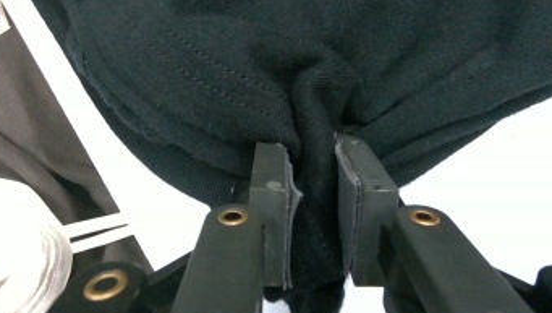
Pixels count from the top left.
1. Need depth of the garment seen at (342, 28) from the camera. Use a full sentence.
The z-distance from the camera to the garment seen at (342, 28) is 0.121 metres.
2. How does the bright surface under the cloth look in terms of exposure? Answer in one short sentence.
It looks overexposed, with little visible detail.
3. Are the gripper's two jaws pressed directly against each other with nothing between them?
No, there is dark fabric between them.
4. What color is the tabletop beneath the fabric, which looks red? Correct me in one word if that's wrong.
White
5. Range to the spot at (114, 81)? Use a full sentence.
In this image, the depth of the spot at (114, 81) is roughly 0.110 metres.
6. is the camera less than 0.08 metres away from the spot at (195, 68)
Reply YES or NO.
NO.
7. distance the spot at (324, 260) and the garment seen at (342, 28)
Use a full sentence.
The distance from the spot at (324, 260) to the garment seen at (342, 28) is 0.078 metres.
